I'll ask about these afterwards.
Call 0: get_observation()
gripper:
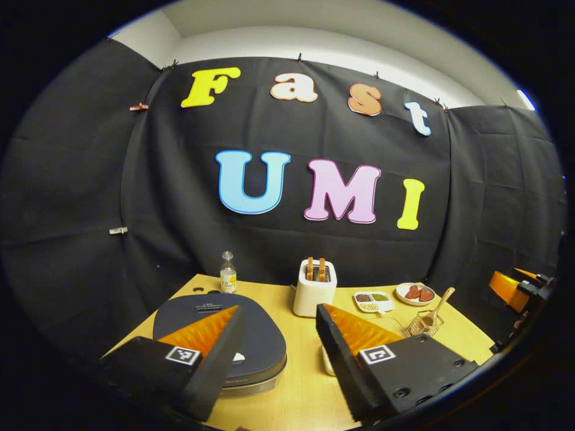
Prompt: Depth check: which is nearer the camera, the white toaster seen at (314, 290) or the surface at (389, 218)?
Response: Looks like the white toaster seen at (314, 290).

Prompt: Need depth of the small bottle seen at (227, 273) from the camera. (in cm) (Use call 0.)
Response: Around 64.3 centimetres.

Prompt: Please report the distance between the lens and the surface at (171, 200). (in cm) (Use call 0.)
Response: About 75.4 centimetres.

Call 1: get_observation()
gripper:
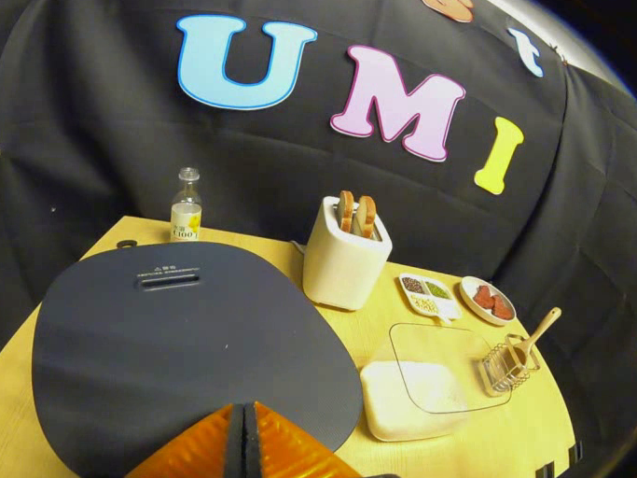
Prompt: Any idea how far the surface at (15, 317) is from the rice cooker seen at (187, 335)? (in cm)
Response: Around 87.4 centimetres, point to point.

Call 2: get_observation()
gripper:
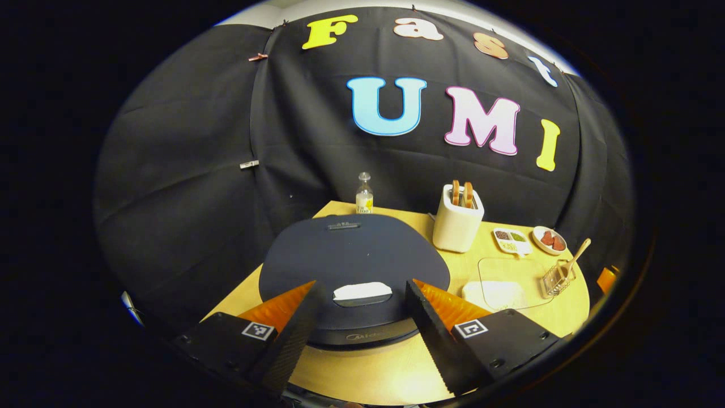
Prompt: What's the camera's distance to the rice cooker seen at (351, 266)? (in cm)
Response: Roughly 17.9 centimetres.

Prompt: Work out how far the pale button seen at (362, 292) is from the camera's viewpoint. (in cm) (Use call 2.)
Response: Estimated at 14.4 centimetres.

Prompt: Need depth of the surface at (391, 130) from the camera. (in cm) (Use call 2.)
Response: 65.1 centimetres or so.

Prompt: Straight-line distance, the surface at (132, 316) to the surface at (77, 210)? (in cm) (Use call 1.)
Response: Roughly 64.9 centimetres in a straight line.

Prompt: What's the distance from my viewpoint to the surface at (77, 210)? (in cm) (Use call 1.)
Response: 57.6 centimetres.

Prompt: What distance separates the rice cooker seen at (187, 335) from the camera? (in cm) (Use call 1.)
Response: 16.9 centimetres from the camera.

